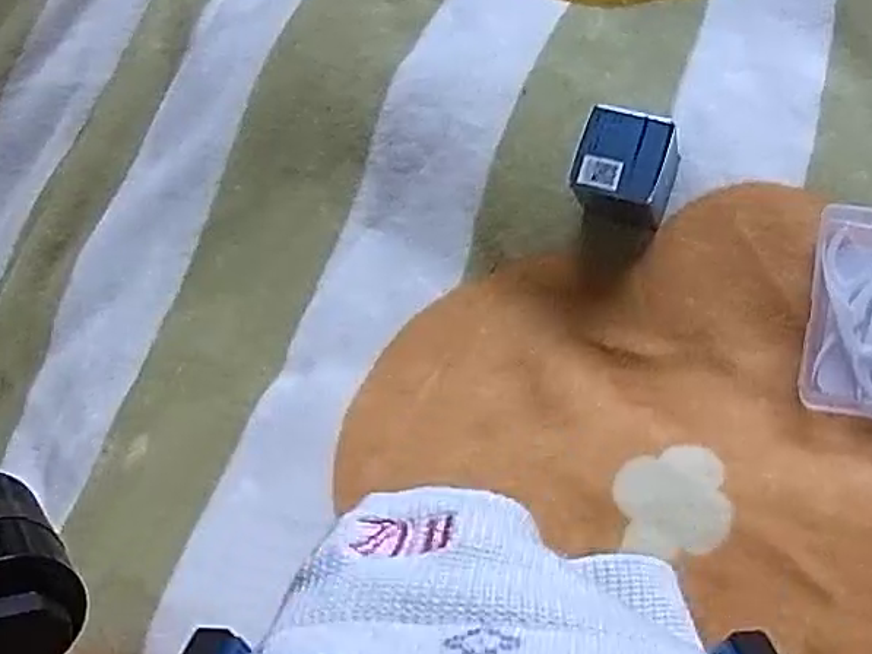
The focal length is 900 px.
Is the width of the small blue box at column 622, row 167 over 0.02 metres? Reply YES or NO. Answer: YES
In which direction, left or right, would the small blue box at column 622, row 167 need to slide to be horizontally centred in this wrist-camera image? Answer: left
